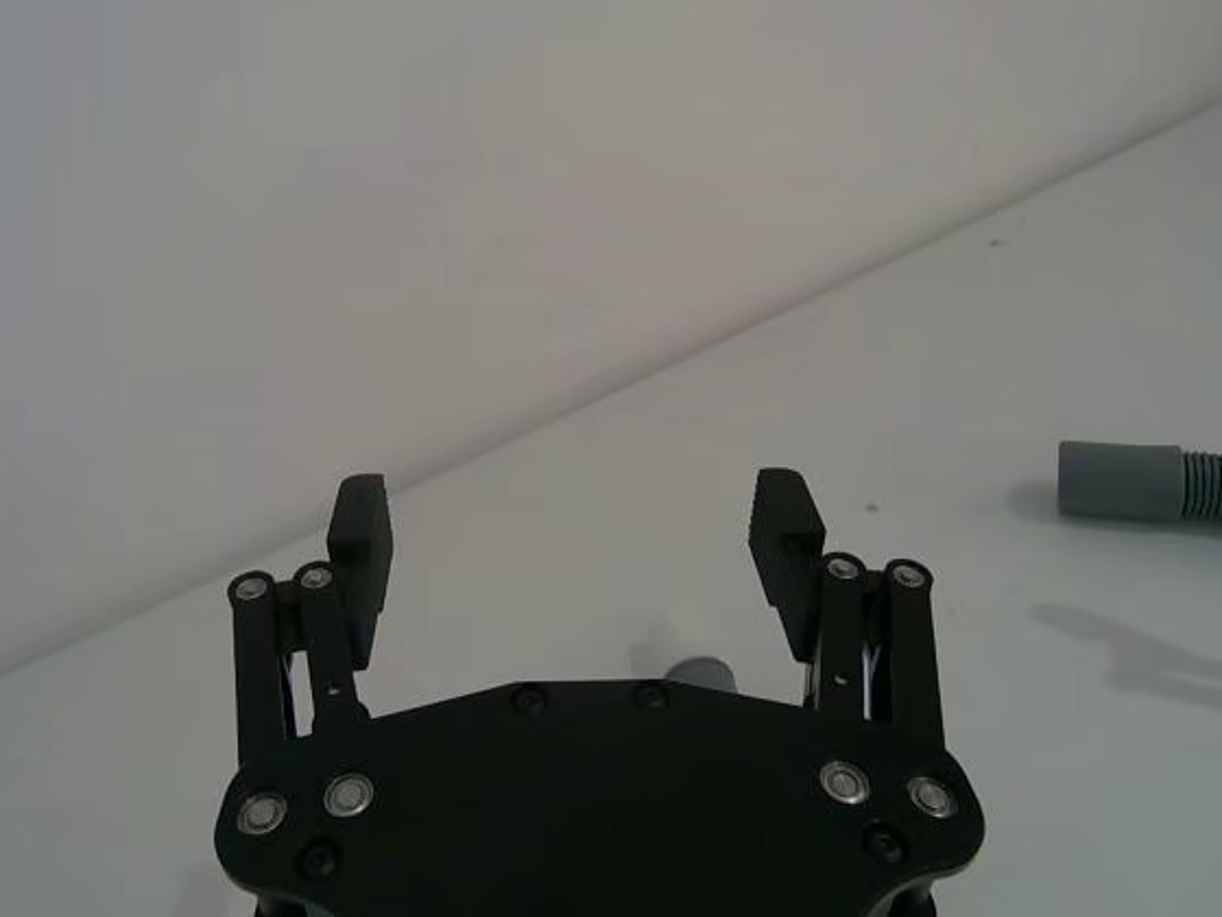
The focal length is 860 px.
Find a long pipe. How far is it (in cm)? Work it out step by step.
Location: (1181, 485)
Edge pixels: (1147, 523), (1152, 447)
Apparent size = sqrt((1152 - 1147)**2 + (523 - 447)**2) = 76 px
True size ~ 2.9 cm
Distance from the camera = focal length * true size / apparent size = 860 * 2.9 / 76 = 32.8 cm
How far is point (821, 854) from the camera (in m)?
0.087
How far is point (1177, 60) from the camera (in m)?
0.633
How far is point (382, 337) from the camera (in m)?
0.443
